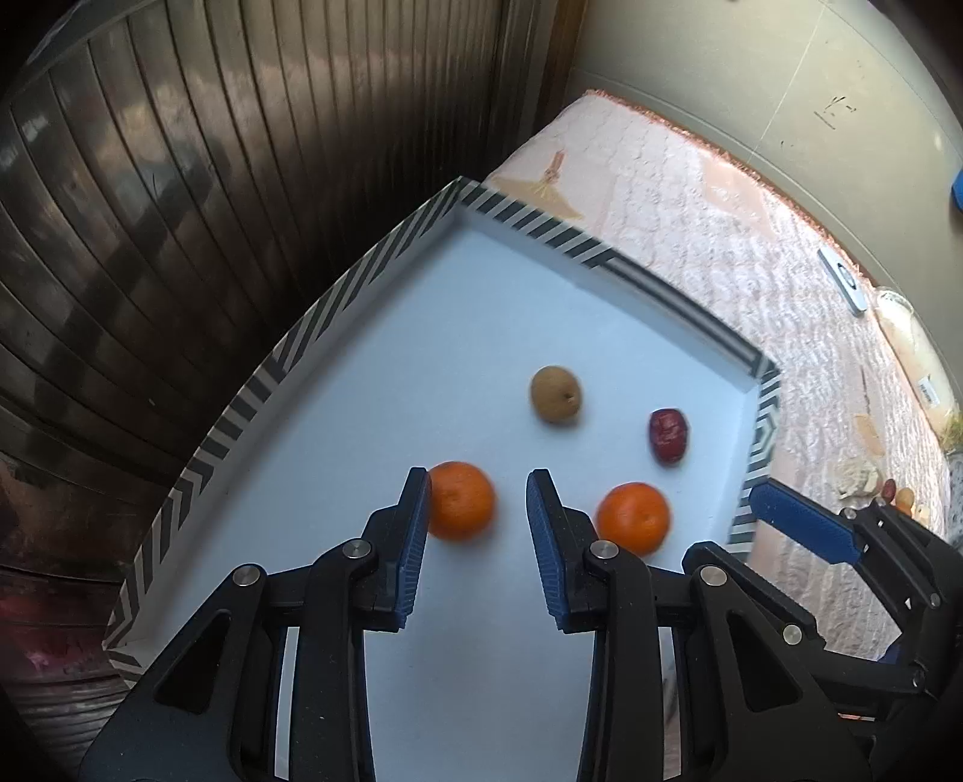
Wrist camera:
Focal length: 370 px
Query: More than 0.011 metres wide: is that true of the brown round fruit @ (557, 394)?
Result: yes
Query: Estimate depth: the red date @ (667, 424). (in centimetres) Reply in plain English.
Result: The red date @ (667, 424) sits 16.2 centimetres from the camera.
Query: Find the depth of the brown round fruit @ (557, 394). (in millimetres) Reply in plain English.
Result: From the lens, the brown round fruit @ (557, 394) is about 158 millimetres away.
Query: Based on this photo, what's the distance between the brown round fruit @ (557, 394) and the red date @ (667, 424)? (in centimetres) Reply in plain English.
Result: The red date @ (667, 424) lies at a distance from the brown round fruit @ (557, 394) of about 5.9 centimetres.
